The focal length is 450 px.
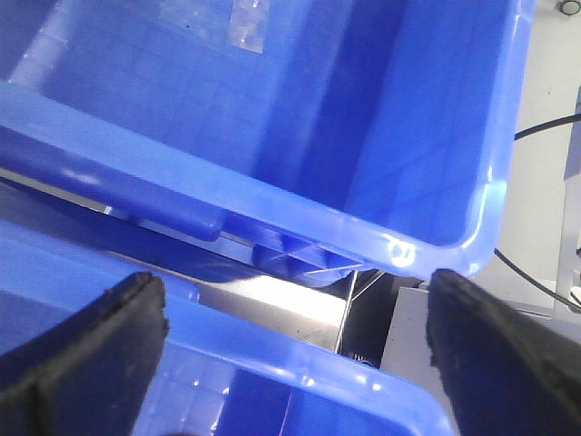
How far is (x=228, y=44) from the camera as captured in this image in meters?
0.386

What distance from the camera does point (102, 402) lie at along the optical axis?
0.272ft

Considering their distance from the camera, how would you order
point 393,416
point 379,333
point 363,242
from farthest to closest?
point 379,333
point 363,242
point 393,416

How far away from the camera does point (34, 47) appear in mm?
344

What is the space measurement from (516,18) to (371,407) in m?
0.204

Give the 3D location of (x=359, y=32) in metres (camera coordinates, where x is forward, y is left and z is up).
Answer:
(0.419, -0.063, 0.156)

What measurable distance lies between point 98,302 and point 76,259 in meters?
0.087

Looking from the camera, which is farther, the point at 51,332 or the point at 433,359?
the point at 433,359

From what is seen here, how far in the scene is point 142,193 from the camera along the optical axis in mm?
189

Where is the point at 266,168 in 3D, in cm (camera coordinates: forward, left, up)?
(36.3, 2.0, 2.5)

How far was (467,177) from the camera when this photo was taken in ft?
0.702

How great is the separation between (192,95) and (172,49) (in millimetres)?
44

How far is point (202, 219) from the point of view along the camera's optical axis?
195 mm

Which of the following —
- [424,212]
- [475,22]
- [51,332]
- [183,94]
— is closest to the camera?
[51,332]

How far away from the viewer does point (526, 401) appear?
7.9cm

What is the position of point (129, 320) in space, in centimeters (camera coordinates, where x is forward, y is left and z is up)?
(9.1, 3.3, -2.4)

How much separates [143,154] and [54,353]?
11.9cm

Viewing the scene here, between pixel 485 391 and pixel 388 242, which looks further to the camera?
pixel 388 242

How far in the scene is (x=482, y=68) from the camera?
24.0 centimetres

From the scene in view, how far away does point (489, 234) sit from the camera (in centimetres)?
19.8

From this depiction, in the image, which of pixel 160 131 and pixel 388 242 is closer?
pixel 388 242

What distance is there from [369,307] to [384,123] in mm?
820

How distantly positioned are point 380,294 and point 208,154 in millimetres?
857
